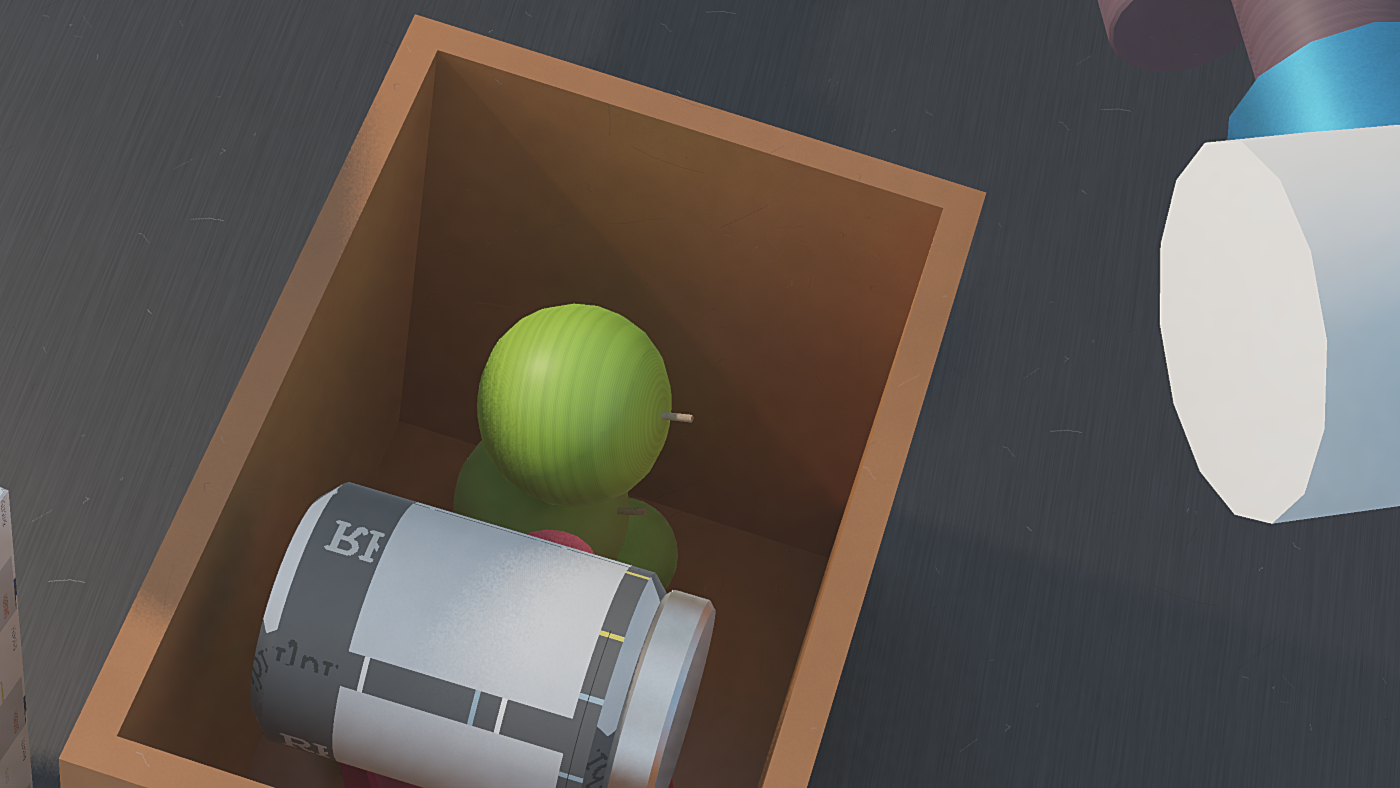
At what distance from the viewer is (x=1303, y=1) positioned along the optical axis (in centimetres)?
86.8

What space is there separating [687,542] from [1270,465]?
395mm

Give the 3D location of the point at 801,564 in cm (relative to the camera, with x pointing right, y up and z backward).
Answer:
(3.9, -6.6, -117.1)

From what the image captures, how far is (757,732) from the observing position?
112.5 centimetres

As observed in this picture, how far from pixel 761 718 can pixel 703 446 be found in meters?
0.10

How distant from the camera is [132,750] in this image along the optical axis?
33.22 inches

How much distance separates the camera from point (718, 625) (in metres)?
1.15

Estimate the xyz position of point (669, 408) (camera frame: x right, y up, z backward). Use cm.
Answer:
(-1.0, -0.5, -100.9)

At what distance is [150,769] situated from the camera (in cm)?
84.1

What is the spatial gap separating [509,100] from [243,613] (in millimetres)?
193

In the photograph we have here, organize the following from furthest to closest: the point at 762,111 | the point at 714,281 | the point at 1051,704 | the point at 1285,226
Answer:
the point at 762,111
the point at 1051,704
the point at 714,281
the point at 1285,226

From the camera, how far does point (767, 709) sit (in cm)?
113.1

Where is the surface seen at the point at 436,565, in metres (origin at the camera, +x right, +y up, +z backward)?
(-0.076, -0.050, -0.880)

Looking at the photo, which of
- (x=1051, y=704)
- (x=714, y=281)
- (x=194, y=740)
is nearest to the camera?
(x=194, y=740)

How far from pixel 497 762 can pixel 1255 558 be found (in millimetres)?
436

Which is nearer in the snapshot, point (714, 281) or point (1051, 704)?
point (714, 281)

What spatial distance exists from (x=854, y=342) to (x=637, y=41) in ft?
0.98

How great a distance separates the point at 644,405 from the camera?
3.239ft

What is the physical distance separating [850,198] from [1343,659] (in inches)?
12.43

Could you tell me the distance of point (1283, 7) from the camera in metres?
0.87

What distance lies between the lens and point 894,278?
40.70 inches

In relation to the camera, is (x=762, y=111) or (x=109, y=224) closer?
(x=109, y=224)
